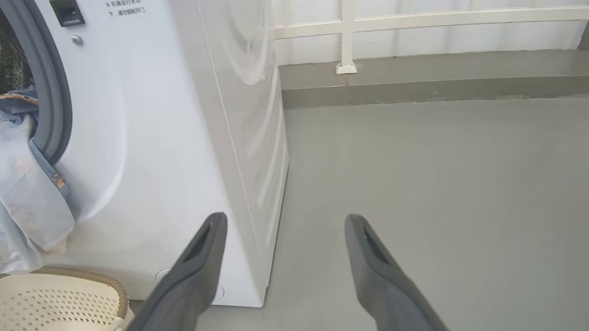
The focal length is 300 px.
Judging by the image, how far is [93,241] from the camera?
36.1 centimetres

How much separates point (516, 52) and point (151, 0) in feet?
3.779

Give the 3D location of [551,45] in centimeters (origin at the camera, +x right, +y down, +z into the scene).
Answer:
(82.5, -38.7, 96.0)

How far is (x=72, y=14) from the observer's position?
212mm

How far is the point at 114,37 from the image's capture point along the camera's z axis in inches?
8.18

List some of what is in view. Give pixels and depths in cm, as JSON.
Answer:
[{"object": "white railing", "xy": [434, 16], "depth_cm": 85.4}, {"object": "clothes", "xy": [9, 198], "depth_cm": 28.4}]

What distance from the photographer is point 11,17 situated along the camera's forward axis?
0.211 metres

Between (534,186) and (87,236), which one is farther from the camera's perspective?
(534,186)

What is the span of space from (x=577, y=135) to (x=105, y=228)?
0.992 meters

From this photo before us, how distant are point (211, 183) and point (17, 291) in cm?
40.7

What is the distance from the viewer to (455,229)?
1.746 ft

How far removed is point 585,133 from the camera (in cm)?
71.3

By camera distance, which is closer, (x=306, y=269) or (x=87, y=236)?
(x=87, y=236)

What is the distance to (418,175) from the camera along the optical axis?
66.1cm

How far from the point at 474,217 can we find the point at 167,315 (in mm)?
607

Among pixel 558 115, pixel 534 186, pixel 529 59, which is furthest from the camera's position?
pixel 529 59

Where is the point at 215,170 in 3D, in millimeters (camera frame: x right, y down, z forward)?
(-75, 5, 275)

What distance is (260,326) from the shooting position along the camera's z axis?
42.6cm
